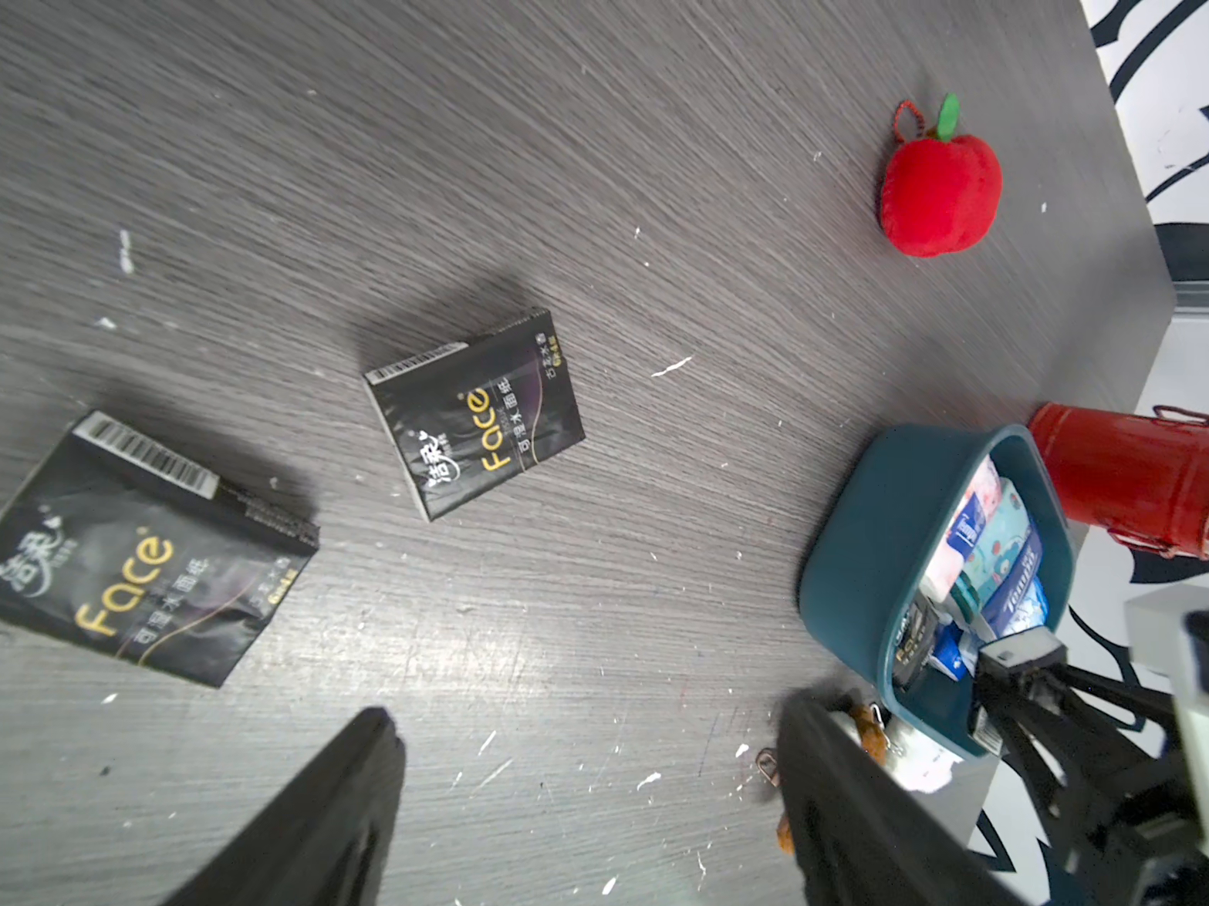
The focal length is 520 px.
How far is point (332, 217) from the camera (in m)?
0.15
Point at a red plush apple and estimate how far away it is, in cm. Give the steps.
Position in the image: (944, 178)
Edges: (887, 168), (1002, 187)
Span in the image = √((1002 − 887)² + (187 − 168)²) = 117 px
True span ≈ 6.1 cm
Distance from the camera = focal length × true span / span in the image = 520 × 6.1 / 117 = 27.1 cm
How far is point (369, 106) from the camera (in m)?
0.15
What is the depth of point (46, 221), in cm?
12.3
